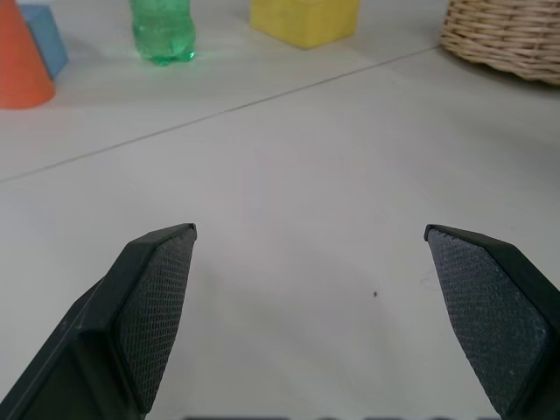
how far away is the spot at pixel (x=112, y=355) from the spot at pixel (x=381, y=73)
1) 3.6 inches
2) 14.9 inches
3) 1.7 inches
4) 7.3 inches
2)
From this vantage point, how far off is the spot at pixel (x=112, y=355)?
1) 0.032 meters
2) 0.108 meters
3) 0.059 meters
3)
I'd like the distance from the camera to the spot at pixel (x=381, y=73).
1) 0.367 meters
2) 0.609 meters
1)
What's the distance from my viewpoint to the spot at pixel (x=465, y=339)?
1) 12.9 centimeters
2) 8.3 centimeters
2)
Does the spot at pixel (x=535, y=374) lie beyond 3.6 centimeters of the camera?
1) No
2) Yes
2)
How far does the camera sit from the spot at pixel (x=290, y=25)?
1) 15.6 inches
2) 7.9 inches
1)
